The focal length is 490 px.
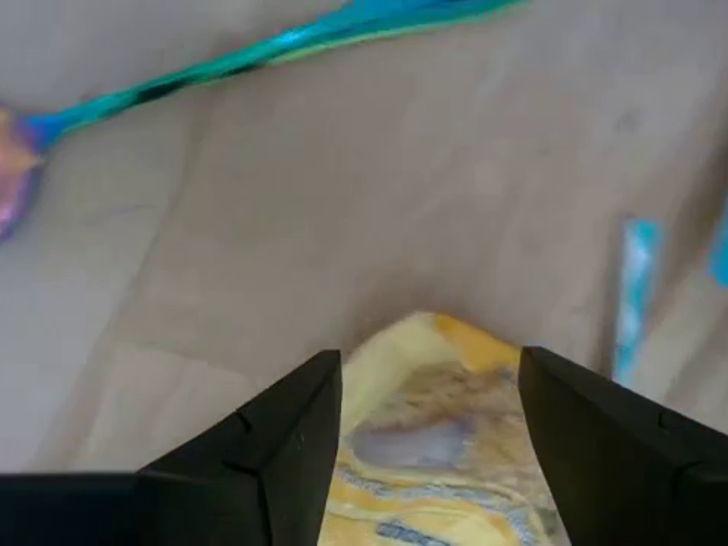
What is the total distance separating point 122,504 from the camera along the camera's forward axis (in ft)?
0.117

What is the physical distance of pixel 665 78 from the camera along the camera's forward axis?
0.551 ft

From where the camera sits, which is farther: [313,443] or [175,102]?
[175,102]

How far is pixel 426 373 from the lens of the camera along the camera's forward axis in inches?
6.64

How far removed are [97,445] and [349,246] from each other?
0.105 meters

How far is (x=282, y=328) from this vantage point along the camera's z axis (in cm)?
16.5

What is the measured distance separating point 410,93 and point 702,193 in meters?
0.140

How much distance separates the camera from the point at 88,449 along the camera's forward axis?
162 millimetres

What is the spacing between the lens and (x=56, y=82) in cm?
11.7

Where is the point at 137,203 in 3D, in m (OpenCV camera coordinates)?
(-0.061, -0.019, 0.134)

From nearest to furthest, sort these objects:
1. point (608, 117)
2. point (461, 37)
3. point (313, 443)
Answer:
point (313, 443) → point (461, 37) → point (608, 117)

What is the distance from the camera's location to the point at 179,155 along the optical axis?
0.132m

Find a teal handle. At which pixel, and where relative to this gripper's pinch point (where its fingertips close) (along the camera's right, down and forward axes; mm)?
(166,84), offset (-63, -67, 15)

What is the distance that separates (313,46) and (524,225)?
3.75 inches

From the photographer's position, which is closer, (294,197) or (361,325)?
(294,197)

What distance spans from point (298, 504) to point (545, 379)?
0.049 meters

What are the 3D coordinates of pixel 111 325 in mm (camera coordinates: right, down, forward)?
(-74, 15, 146)

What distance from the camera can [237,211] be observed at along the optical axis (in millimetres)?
144
